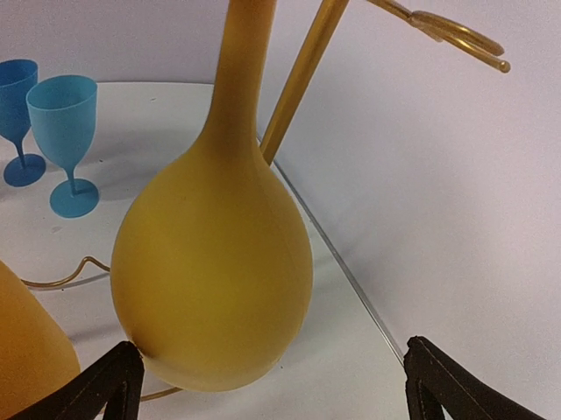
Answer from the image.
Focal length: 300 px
Determine whether the point at x=350, y=34 is positioned at a distance of less than 20 centimeters from the camera. -> no
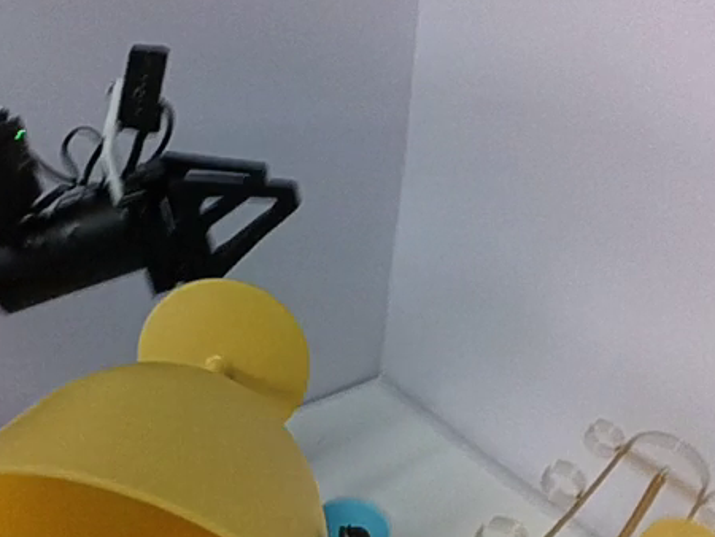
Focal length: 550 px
Determine whether the point at x=425, y=463 is positioned at a distance of less than 40 centimeters from the camera. -> no
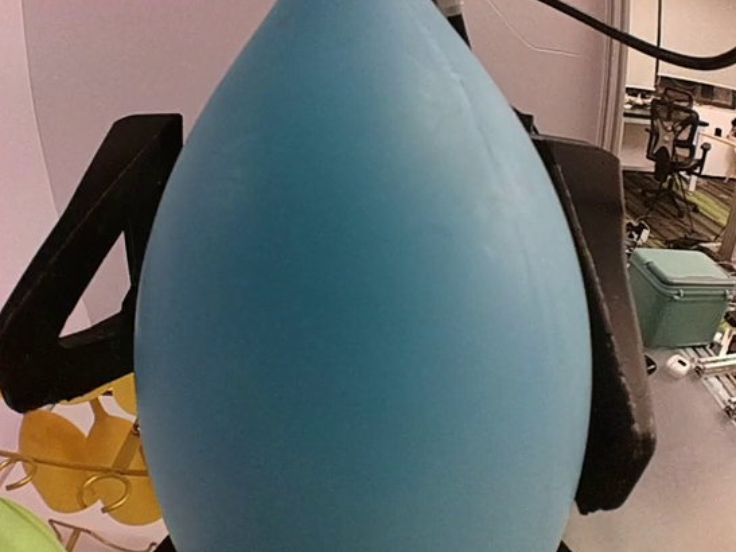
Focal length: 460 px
Determine whether the point at x=141, y=364 is positioned at a distance of less than 4 centimeters from the camera. -> no
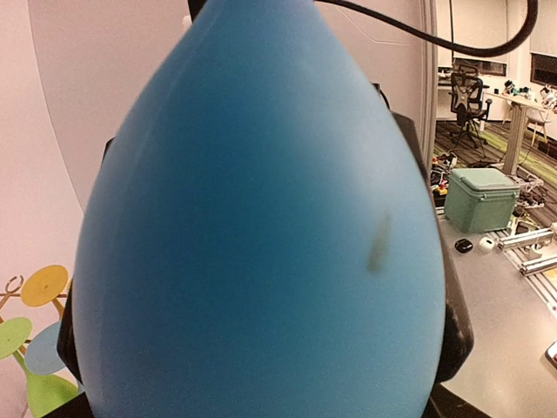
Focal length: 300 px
Determine whether the point at x=467, y=239 is positioned at a distance of less than 30 centimeters from the camera. -> no
